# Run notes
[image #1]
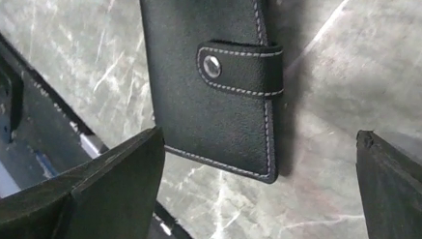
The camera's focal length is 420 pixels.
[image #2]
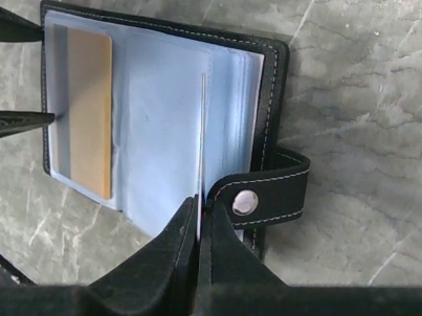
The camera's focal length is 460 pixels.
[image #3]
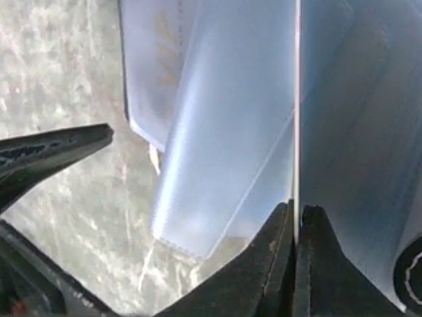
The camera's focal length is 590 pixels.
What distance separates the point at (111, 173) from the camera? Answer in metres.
around 0.293 m
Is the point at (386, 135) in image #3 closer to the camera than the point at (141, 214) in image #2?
yes
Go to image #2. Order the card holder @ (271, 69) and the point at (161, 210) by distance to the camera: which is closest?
the card holder @ (271, 69)
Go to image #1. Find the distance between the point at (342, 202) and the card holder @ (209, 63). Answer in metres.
around 0.080 m
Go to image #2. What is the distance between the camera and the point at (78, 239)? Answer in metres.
around 0.291 m
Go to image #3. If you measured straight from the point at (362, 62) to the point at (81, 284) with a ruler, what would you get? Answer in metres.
around 0.289 m
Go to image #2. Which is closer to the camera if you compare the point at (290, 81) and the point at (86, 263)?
the point at (290, 81)
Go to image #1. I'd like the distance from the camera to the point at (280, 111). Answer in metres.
around 0.183 m
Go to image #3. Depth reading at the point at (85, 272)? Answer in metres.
around 0.367 m
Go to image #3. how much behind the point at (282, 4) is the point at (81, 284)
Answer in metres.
around 0.235 m
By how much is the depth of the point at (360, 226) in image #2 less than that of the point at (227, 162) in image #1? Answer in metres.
0.031 m
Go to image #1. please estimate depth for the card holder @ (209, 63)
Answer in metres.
around 0.180 m
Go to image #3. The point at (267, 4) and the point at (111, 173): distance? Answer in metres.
around 0.163 m
